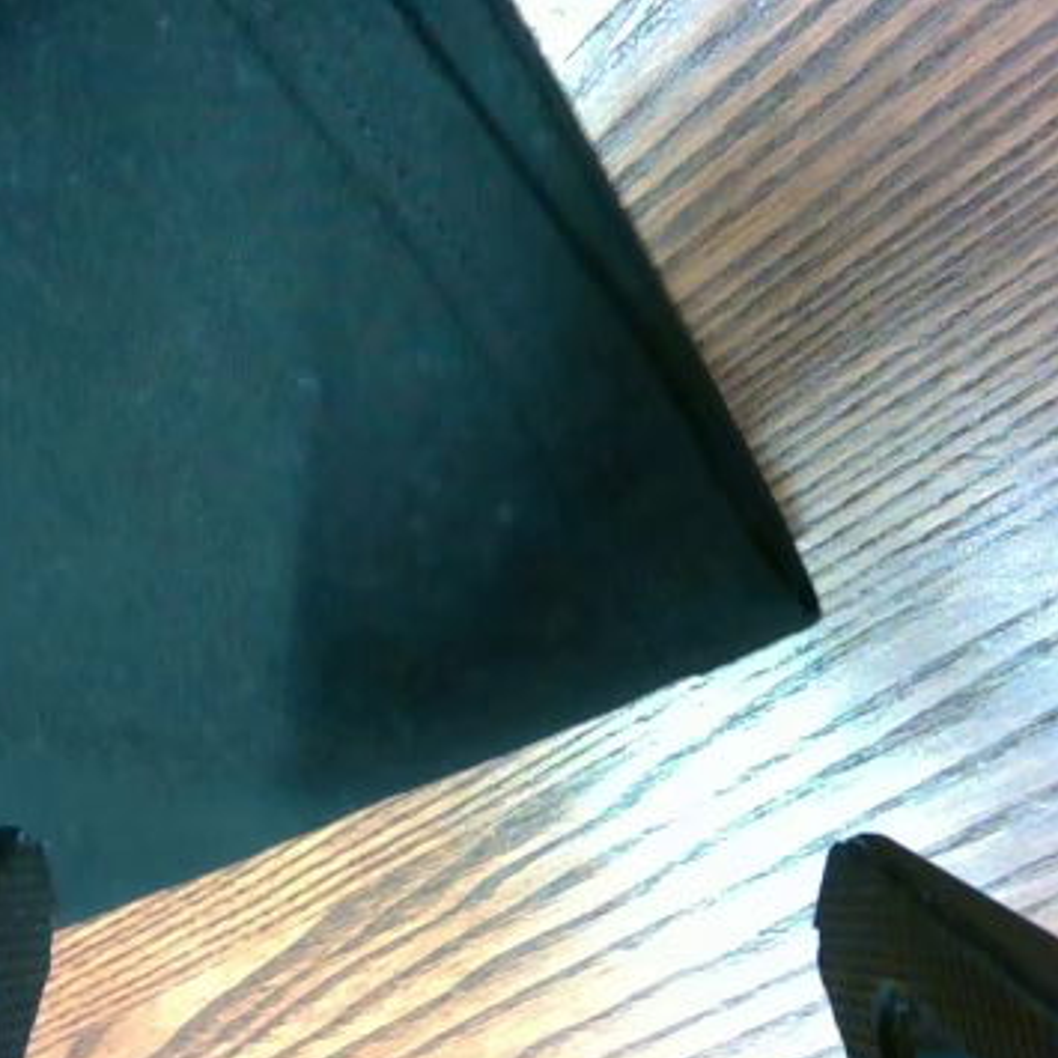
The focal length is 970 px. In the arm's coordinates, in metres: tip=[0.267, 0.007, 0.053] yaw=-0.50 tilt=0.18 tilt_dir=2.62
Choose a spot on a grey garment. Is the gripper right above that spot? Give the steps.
Grey garment: pixel (114, 493)
Going straight down, the gripper lands at: (505, 590)
Error right in the picture ~ -0.065 m
Error up in the picture ~ 0.011 m
Picture right, in the arm's axes = (cos(yaw), sin(yaw)) = (cos(-0.50), sin(-0.50)) = (0.878, -0.479)
Picture up, in the arm's axes = (-sin(yaw), cos(yaw)) = (0.479, 0.878)
Move = error right * picture right + error up * picture up = -0.065 * (0.878, -0.479) + 0.011 * (0.479, 0.878) = (-0.052, 0.041) m
Target = tip + move = (0.267, 0.007) + (-0.052, 0.041) = (0.215, 0.048) m
Length of the move = sqrt((-0.052)**2 + 0.041**2) = 0.066 m
Lined up (within 0.02 m)? 0.066 >= 0.02, so no
